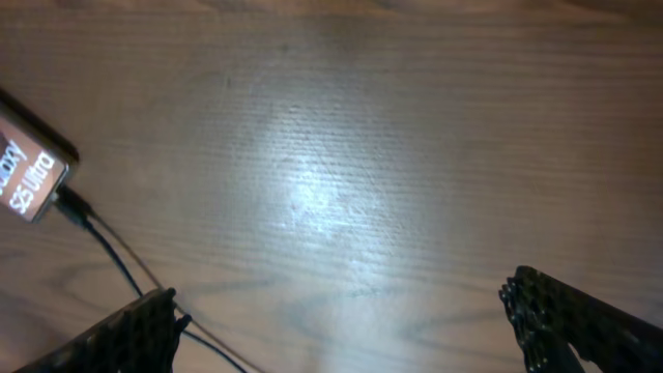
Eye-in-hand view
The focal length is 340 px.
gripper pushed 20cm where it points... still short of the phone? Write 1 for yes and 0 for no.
0

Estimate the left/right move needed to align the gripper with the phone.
Estimate: 19.0cm left.

